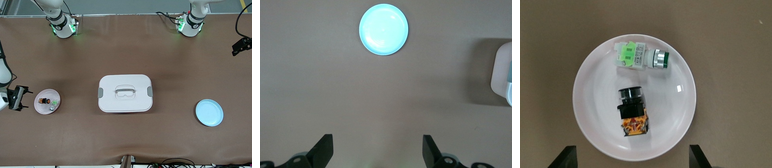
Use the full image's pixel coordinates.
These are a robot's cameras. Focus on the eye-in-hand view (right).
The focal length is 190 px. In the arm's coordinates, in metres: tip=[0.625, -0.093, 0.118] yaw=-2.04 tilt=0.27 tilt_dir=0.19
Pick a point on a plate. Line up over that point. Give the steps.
Plate: pixel (592, 108)
Where the gripper would land: (650, 127)
Offset right in the picture ~ -0.091 m
Offset up in the picture ~ 0.028 m
Picture right, in the arm's axes = (cos(yaw), sin(yaw)) = (cos(-2.04), sin(-2.04)) = (-0.452, -0.892)
Picture up, in the arm's axes = (-sin(yaw), cos(yaw)) = (0.892, -0.452)
Move = offset right * picture right + offset up * picture up = -0.091 * (-0.452, -0.892) + 0.028 * (0.892, -0.452) = (0.066, 0.069) m
Goal = tip + move = (0.625, -0.093) + (0.066, 0.069) = (0.691, -0.024) m
Length of the move = sqrt(0.066**2 + 0.069**2) = 0.095 m
Lined up before moving (within 0.02 m)? 0.095 >= 0.02, so no
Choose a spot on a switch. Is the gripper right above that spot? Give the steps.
Switch: pixel (632, 113)
Where the gripper would land: (650, 127)
Offset right in the picture ~ -0.022 m
Offset up in the picture ~ 0.021 m
Picture right, in the arm's axes = (cos(yaw), sin(yaw)) = (cos(-2.04), sin(-2.04)) = (-0.452, -0.892)
Picture up, in the arm's axes = (-sin(yaw), cos(yaw)) = (0.892, -0.452)
Move = offset right * picture right + offset up * picture up = -0.022 * (-0.452, -0.892) + 0.021 * (0.892, -0.452) = (0.029, 0.010) m
Goal = tip + move = (0.625, -0.093) + (0.029, 0.010) = (0.654, -0.083) m
Length of the move = sqrt(0.029**2 + 0.010**2) = 0.031 m
Lined up (within 0.02 m)? 0.031 >= 0.02, so no
